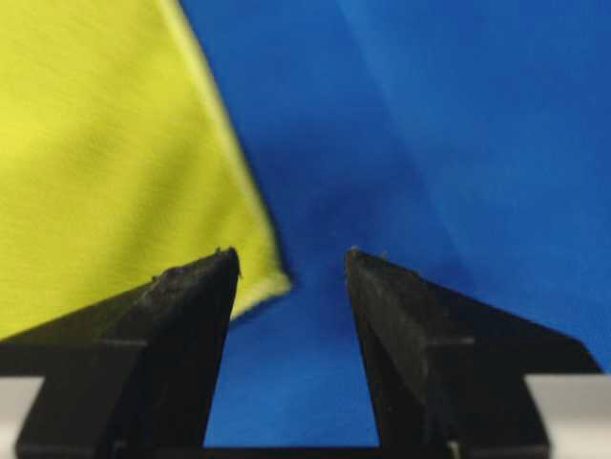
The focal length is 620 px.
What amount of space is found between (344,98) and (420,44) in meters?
0.037

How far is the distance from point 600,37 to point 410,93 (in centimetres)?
7.7

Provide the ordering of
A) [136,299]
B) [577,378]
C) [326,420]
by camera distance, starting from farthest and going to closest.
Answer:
1. [326,420]
2. [136,299]
3. [577,378]

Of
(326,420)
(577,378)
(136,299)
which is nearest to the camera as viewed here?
(577,378)

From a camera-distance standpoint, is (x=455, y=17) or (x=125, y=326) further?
(x=455, y=17)

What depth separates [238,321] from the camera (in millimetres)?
215

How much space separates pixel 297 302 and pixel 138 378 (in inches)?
5.22

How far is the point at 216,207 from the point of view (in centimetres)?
22.1

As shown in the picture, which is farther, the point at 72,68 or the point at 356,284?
the point at 72,68

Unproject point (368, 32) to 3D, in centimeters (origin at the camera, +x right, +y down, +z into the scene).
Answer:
(2.5, -7.8, 23.6)

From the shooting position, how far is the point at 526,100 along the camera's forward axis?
0.231 metres

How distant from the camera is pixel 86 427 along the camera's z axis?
7.7cm

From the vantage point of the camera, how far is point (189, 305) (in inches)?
4.37

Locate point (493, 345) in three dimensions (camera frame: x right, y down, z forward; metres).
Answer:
(0.026, 0.015, 0.085)

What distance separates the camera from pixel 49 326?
9.5 cm

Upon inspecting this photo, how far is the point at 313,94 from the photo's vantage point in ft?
0.758

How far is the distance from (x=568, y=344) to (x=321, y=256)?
13.9 centimetres

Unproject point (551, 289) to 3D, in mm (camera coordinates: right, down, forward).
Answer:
(88, 18, 219)

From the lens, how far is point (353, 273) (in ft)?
0.487

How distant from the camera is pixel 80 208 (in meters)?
0.214

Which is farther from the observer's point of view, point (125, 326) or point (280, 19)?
point (280, 19)

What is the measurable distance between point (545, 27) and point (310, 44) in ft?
0.296

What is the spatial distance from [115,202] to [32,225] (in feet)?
0.094
